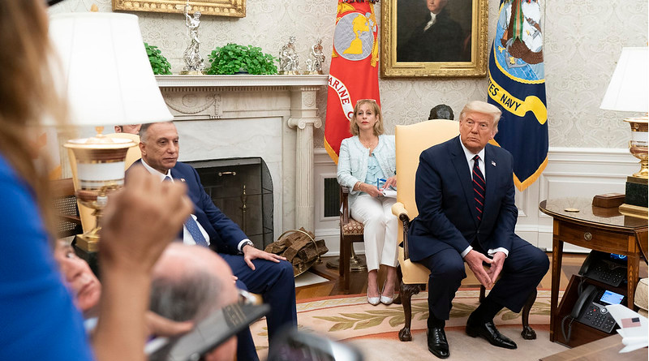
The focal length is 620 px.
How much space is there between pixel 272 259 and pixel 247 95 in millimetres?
2292

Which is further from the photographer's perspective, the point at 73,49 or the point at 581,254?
the point at 581,254

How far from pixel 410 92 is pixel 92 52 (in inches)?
164

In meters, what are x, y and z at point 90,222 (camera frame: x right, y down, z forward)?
(-0.83, 0.15, 2.20)

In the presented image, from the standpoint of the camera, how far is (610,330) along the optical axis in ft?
10.9

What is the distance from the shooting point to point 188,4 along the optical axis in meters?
4.84

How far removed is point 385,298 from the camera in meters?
4.24

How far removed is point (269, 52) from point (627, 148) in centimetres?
326

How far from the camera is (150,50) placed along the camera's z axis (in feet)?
14.7

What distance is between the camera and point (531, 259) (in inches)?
140

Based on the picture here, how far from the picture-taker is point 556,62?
553cm

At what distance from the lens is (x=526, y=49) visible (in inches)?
202

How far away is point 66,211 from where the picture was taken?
318 centimetres

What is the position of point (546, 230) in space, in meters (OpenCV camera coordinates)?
(2.04, 0.46, 5.69)

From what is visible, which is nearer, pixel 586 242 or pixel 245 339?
pixel 245 339

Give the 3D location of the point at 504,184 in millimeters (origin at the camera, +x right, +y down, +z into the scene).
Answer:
(1071, 24, 3691)

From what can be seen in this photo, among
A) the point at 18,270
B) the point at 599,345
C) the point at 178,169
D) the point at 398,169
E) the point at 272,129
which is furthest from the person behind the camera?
the point at 272,129

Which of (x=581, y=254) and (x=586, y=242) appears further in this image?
(x=581, y=254)

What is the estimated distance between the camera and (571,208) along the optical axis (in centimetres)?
366

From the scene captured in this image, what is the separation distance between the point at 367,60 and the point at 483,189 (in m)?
1.91

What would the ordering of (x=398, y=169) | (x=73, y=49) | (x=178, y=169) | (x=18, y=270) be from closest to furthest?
1. (x=18, y=270)
2. (x=73, y=49)
3. (x=178, y=169)
4. (x=398, y=169)

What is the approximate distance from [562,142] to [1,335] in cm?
561

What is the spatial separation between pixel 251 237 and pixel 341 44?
5.94 feet
